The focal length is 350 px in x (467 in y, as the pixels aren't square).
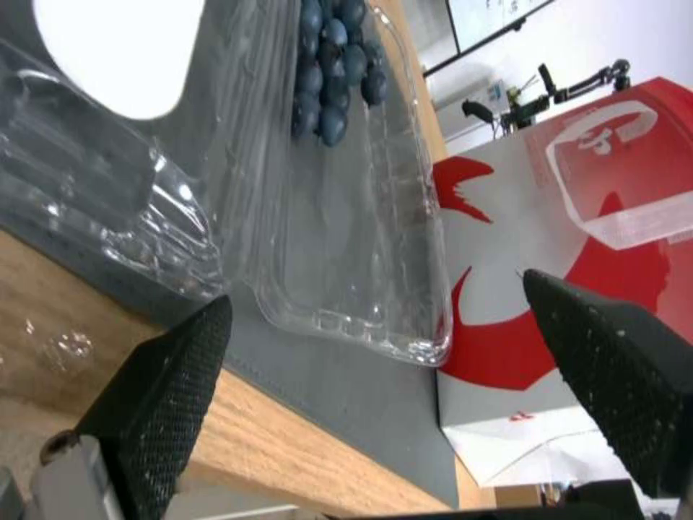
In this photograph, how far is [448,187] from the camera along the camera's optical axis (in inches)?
18.62

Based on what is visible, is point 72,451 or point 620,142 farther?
point 620,142

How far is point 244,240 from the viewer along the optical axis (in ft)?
0.509

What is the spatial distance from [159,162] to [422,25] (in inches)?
118.12

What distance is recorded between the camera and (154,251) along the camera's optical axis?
11.5cm

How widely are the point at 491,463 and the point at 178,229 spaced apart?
42.5 cm

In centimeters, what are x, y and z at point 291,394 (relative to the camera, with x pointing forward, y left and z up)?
(16.6, 2.5, -4.7)

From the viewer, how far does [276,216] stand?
0.178 m

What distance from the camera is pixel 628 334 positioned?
0.262ft

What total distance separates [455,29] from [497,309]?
2556 mm

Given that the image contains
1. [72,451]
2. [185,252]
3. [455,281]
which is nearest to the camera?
[72,451]

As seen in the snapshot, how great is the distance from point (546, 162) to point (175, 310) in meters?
0.418

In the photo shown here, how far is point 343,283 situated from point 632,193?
0.951 ft

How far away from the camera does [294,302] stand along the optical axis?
17.8 cm

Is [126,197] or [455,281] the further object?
[455,281]

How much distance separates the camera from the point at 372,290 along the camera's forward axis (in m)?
0.274

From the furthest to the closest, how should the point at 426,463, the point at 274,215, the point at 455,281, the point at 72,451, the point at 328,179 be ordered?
the point at 455,281 > the point at 426,463 > the point at 328,179 > the point at 274,215 > the point at 72,451

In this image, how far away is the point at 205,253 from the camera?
0.440 ft

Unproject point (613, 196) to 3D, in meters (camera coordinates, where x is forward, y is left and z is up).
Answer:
(0.332, -0.256, 0.047)

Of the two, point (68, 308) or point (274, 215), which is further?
point (274, 215)

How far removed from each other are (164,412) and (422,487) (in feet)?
0.867

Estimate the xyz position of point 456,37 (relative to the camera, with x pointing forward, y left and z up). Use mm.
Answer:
(2521, -801, 1215)

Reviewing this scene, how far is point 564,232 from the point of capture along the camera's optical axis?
1.160 feet
